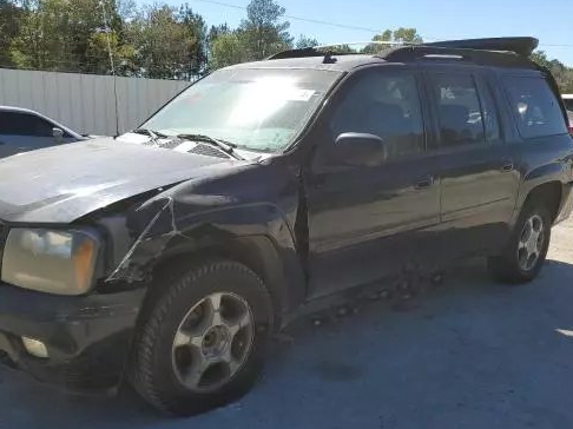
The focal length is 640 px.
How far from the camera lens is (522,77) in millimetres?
5631

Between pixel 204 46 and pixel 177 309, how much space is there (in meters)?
58.2

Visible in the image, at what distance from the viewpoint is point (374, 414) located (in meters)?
3.36

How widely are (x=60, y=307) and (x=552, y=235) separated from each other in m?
7.15

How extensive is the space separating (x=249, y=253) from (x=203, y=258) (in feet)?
1.01

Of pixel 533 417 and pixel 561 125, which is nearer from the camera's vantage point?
pixel 533 417

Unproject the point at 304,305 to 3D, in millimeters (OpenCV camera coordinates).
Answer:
(107, 540, 3795)

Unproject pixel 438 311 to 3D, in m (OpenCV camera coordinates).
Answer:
(1.18, 0.76, 5.03)

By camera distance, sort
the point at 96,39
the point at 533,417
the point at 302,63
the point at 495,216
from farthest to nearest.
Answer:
the point at 96,39
the point at 495,216
the point at 302,63
the point at 533,417

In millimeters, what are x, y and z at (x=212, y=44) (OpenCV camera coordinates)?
(-6620, -15261, 57731)

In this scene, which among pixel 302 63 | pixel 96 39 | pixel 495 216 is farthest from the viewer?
pixel 96 39

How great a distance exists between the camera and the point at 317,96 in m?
3.82

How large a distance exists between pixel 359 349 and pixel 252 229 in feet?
4.66

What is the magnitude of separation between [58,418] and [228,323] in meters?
0.97

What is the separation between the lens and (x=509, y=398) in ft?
11.8

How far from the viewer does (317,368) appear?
12.7 feet

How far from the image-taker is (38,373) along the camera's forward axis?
110 inches

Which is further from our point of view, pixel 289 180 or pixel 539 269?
pixel 539 269

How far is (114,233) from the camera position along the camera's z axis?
274 centimetres

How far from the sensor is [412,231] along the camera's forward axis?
14.1 ft

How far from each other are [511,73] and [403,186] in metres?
2.01

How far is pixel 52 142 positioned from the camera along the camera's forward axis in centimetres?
957

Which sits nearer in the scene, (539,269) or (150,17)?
(539,269)
